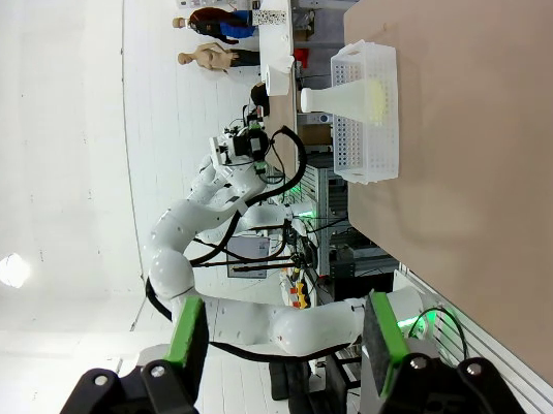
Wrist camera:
Comparing the spot at column 441, row 339 with the spot at column 106, row 71, the nearer to the camera is the spot at column 441, row 339.
Comparing the spot at column 119, row 279 with the spot at column 6, row 367, the nearer to the camera is the spot at column 6, row 367.
A straight line from the spot at column 441, row 339 to the spot at column 106, row 71 would be 4.50 m long.
From the spot at column 6, row 367 to the spot at column 66, row 297 it is 1.53 m.
A straight line from the spot at column 119, row 279 to the spot at column 117, row 122 would be 2.04 m long.
